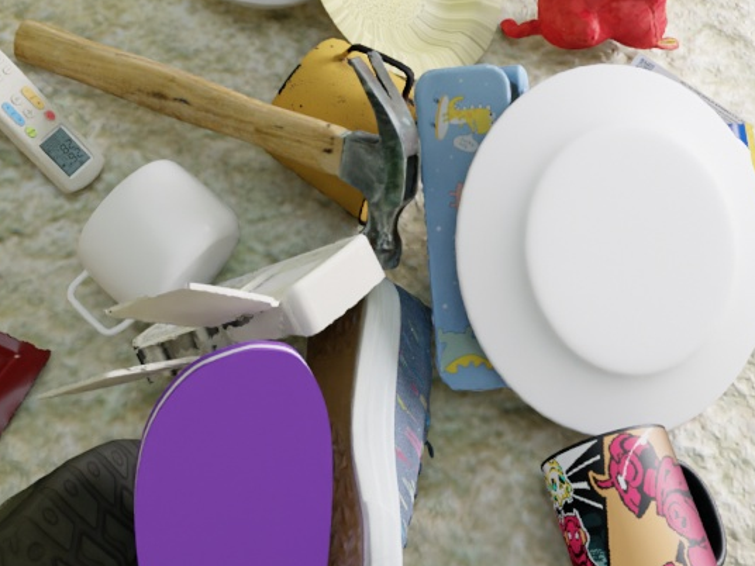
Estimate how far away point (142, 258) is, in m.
0.808
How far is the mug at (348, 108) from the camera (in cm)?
89.1
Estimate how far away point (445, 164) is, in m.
0.819
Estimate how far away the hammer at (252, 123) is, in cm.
87.6
